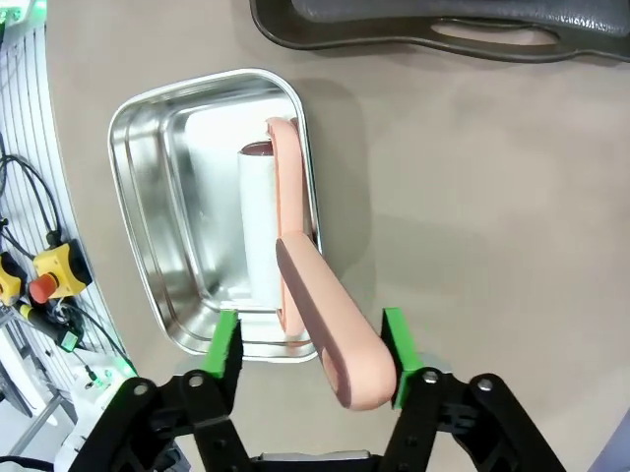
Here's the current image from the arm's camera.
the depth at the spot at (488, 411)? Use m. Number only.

0.084

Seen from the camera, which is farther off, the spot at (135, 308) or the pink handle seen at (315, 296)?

spot at (135, 308)

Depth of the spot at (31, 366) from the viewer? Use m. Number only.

0.665

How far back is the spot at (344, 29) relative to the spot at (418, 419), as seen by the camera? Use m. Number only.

0.101

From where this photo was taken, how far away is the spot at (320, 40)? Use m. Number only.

0.177

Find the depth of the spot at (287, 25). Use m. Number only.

0.186

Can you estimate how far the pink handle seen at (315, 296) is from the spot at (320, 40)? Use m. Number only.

0.140

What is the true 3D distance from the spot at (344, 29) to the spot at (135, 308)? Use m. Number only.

0.301

